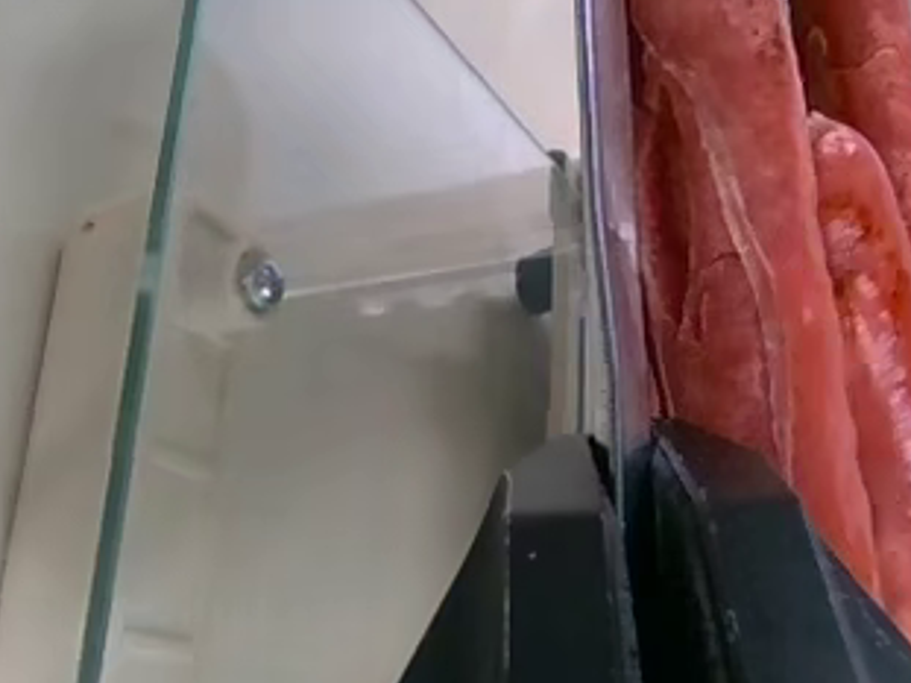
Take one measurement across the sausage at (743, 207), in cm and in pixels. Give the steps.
Physical size ≈ 1.6 cm
Endpoints: (639, 224), (813, 196)
Size in the image = √((813 − 639)² + (224 − 196)²) = 176 px
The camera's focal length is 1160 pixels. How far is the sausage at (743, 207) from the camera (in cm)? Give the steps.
Depth = focal length × physical size ÷ size in the image = 1160 × 1.6 ÷ 176 = 10.5 cm
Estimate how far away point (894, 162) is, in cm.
13.1
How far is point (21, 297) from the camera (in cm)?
17.4
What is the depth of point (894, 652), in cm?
6.8
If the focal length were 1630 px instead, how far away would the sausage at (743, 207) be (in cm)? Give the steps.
Depth = focal length × physical size ÷ size in the image = 1630 × 1.6 ÷ 176 = 14.8 cm
